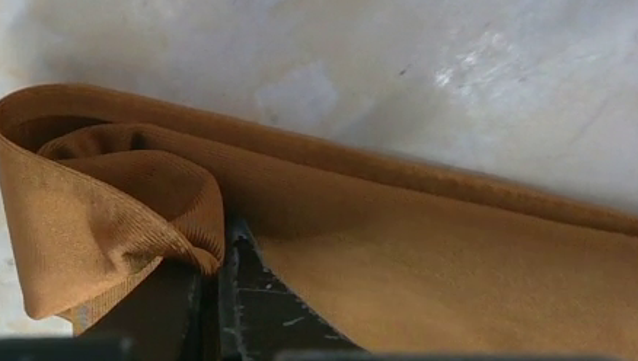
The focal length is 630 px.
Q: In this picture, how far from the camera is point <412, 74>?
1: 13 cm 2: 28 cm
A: 1
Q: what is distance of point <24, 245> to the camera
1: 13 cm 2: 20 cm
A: 1
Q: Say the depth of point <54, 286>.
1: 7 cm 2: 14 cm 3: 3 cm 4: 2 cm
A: 2
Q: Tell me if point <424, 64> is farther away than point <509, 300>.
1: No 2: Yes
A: 1
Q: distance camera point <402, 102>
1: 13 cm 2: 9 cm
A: 1
